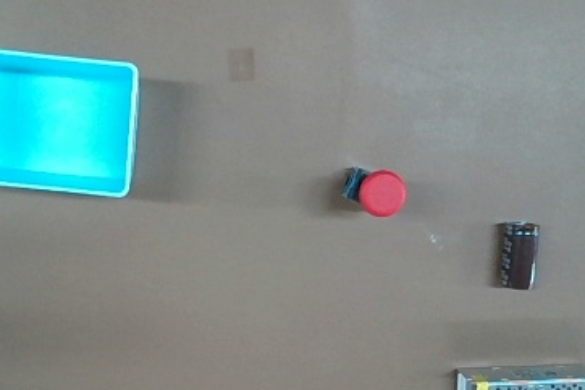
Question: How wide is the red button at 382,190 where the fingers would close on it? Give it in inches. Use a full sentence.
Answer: The width of the red button at 382,190 is 1.5 in.

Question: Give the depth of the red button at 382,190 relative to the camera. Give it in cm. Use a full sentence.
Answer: The red button at 382,190 sits 51.5 cm from the camera.

